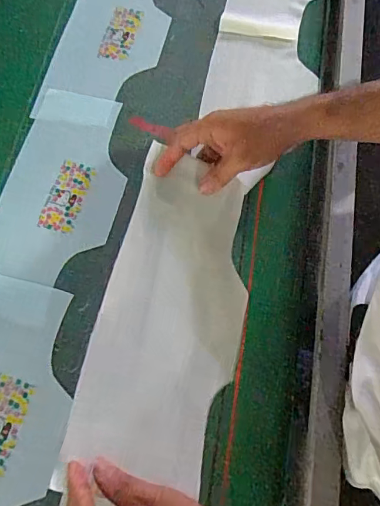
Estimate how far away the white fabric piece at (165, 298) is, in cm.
44.1
